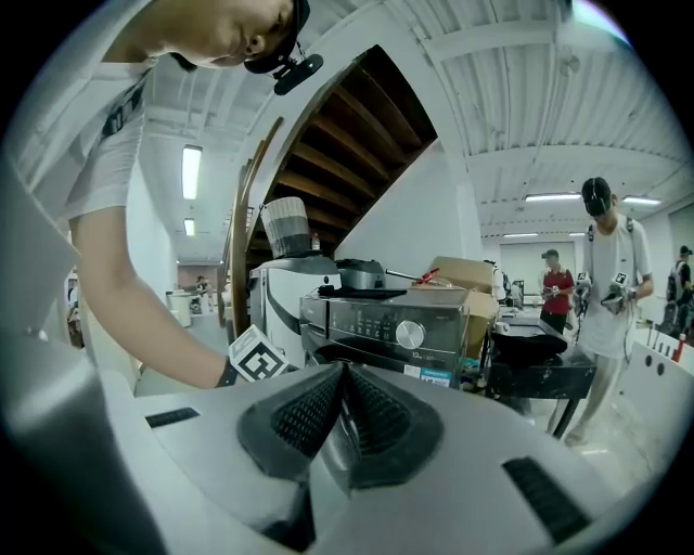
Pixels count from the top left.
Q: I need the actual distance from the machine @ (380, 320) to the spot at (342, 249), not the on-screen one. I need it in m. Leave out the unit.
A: 2.09
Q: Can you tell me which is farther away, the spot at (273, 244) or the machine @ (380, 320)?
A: spot at (273, 244)
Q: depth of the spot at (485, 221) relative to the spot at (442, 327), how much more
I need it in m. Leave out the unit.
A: 3.67
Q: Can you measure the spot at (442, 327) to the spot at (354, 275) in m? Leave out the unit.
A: 1.31
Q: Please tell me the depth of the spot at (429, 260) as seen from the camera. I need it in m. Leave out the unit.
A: 1.72
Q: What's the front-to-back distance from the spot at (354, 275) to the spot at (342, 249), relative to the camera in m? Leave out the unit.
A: 0.81
